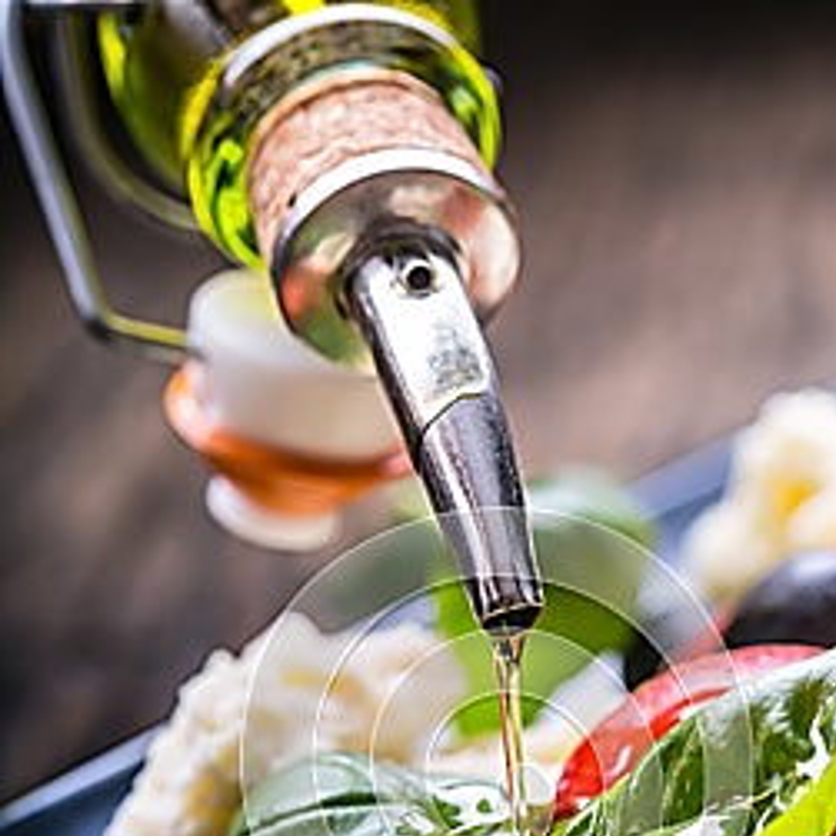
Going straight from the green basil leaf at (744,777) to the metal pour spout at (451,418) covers 2.2 in.
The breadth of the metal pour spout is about 0.4 in.
